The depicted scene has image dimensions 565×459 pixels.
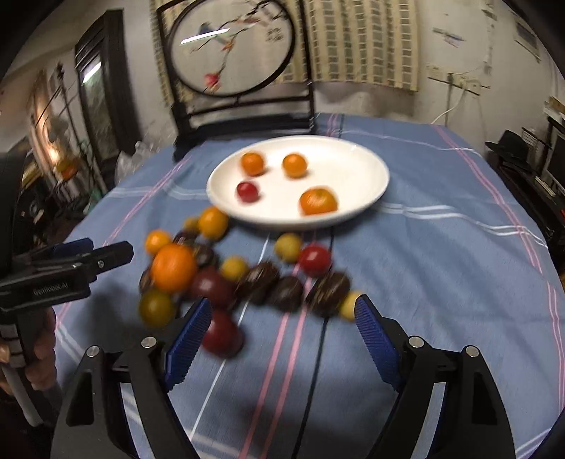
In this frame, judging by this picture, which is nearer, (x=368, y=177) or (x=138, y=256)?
(x=138, y=256)

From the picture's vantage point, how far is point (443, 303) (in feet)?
0.505

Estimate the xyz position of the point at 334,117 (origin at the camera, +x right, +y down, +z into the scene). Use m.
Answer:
(0.152, -0.371, 0.568)

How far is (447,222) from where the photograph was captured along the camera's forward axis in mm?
220

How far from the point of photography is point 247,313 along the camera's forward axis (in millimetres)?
181

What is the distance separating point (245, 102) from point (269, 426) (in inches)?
21.62

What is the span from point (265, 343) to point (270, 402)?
5.0 centimetres

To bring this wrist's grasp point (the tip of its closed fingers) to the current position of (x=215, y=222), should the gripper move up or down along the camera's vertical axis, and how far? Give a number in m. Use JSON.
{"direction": "up", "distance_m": 0.056}

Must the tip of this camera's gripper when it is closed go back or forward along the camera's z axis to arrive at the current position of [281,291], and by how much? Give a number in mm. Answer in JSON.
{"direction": "forward", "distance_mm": 37}

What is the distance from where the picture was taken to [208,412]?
0.114 metres

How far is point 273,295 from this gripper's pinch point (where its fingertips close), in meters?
0.040

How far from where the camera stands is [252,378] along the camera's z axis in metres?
0.138

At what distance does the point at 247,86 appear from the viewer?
833mm

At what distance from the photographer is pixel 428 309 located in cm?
14.8

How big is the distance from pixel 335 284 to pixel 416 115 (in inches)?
46.10

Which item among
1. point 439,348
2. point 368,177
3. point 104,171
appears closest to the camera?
point 439,348

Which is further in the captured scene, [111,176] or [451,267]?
[111,176]

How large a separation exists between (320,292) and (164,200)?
30.6 centimetres

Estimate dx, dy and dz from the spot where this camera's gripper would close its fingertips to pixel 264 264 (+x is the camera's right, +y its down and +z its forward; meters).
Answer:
(-0.017, -0.017, 0.045)

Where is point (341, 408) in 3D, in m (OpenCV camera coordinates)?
(0.040, 0.118, 0.114)

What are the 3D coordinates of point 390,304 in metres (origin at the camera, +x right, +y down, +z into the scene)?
(0.092, 0.056, 0.166)

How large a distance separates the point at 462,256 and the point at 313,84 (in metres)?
0.413

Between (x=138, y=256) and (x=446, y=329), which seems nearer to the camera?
(x=446, y=329)

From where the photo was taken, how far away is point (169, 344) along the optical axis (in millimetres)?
69

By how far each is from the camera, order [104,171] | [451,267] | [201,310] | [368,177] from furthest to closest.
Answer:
1. [104,171]
2. [368,177]
3. [451,267]
4. [201,310]

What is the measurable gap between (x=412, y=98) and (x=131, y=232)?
1.247 meters

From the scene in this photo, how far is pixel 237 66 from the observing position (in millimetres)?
763
